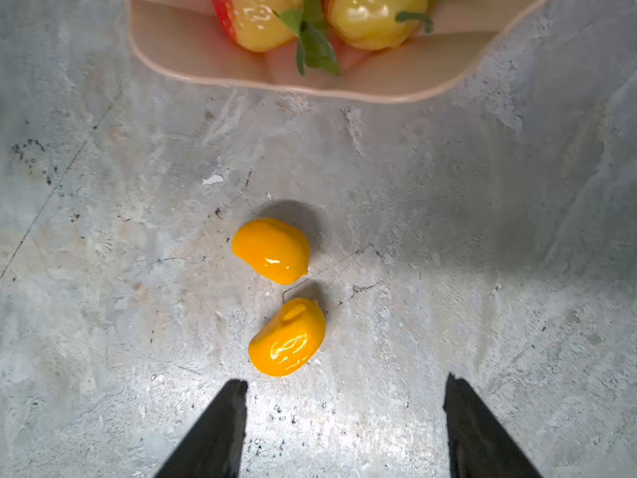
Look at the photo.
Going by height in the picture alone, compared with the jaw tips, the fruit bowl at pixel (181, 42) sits higher.
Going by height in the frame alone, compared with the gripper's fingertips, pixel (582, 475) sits lower.
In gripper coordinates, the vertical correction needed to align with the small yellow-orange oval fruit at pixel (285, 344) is 5.2 centimeters down.
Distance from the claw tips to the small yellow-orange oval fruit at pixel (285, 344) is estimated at 8.6 centimeters.
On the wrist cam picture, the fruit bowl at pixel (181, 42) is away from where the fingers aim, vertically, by 6.9 centimeters up.
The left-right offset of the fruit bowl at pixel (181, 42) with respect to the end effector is 6.4 centimeters to the left.
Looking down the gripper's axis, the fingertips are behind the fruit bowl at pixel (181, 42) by 9.5 centimeters.
